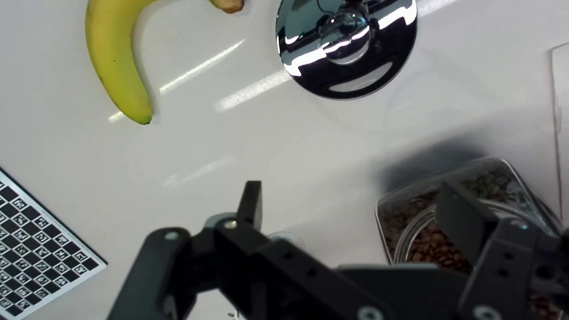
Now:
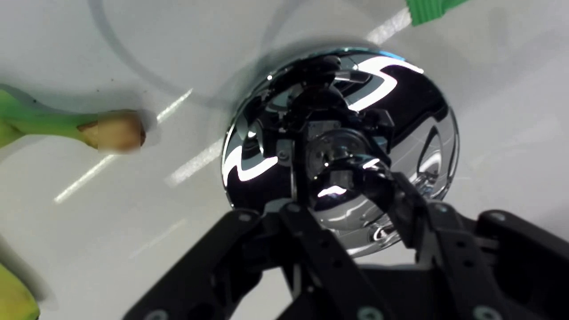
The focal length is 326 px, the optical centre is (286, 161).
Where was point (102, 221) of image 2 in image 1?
[202, 63]
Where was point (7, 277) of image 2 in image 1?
[142, 87]
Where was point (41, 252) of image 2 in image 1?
[161, 78]
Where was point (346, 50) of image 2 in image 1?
out of view
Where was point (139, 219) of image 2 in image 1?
[224, 65]
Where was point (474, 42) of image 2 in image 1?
out of view
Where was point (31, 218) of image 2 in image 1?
[163, 53]
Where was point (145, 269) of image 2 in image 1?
[219, 103]
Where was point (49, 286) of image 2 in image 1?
[159, 104]
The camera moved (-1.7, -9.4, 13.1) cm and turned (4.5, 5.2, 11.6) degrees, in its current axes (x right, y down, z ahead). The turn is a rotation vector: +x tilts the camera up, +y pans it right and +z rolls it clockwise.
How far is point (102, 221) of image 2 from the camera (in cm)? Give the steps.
Same point in image 1: (202, 63)
Lens distortion: small
Corrected for the turn = (202, 63) rotated by (-4.5, -5.2, -11.6) degrees = (156, 110)
Shift in y = 110 − 221 = -111 px
Pixels from centre = 110 − 161 = -51 px
Depth = (focal length × move down − pixels from centre × move ahead) ÷ shift = (326 × (-9.4) − (-51) × 13.1) ÷ (-111) = (-3064.4 − (-668.1)) ÷ (-111) = -2396.3 ÷ (-111) = 21.6 cm
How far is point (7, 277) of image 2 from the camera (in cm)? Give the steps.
Same point in image 1: (142, 87)
Lens distortion: small
Corrected for the turn = (142, 87) rotated by (-4.5, -5.2, -11.6) degrees = (97, 145)
Shift in y = 145 − 277 = -132 px
Pixels from centre = 145 − 161 = -16 px
Depth = (focal length × move down − pixels from centre × move ahead) ÷ shift = (326 × (-9.4) − (-16) × 13.1) ÷ (-132) = (-3064.4 − (-209.6)) ÷ (-132) = -2854.8 ÷ (-132) = 21.6 cm
